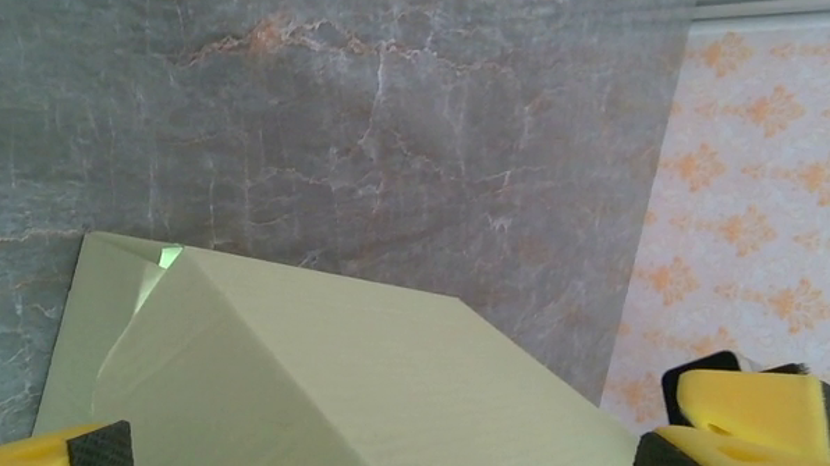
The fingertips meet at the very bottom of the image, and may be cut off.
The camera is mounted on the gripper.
Along the hand's up/down axis, how far is the paper box near <333, 426> from the gripper's pointing line?
Up: 0.4 centimetres
sideways move needed to align with the paper box near <333, 426>?
Left: 0.9 centimetres
